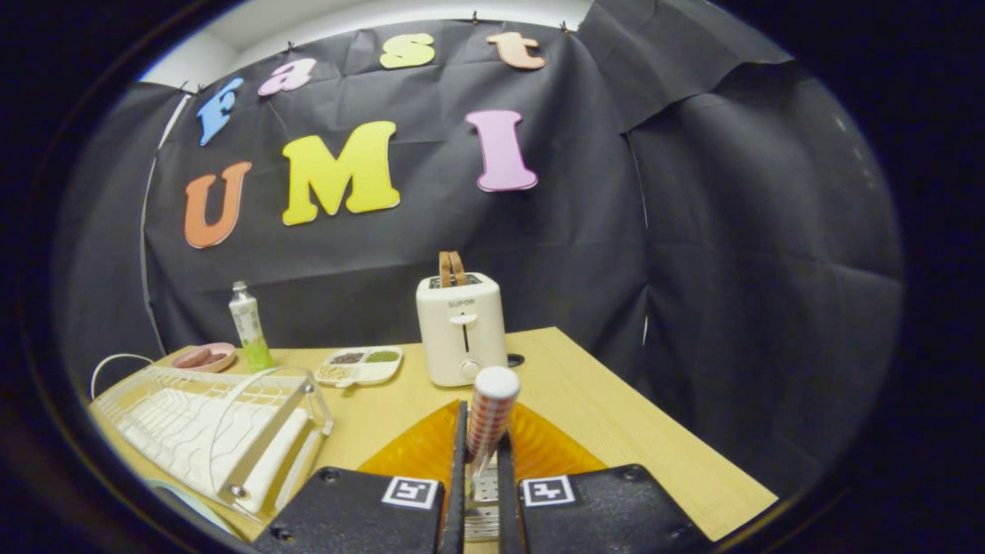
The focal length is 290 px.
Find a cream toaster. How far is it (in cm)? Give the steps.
Pixel: (461, 309)
Edges: (421, 334), (504, 324)
Size in the image = sqrt((504 - 421)**2 + (334 - 324)**2) = 84 px
Actual size ~ 11.9 cm
Depth = focal length * actual size / size in the image = 290 * 11.9 / 84 = 41.1 cm
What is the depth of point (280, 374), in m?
0.462
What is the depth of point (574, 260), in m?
0.746
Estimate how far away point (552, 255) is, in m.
0.739
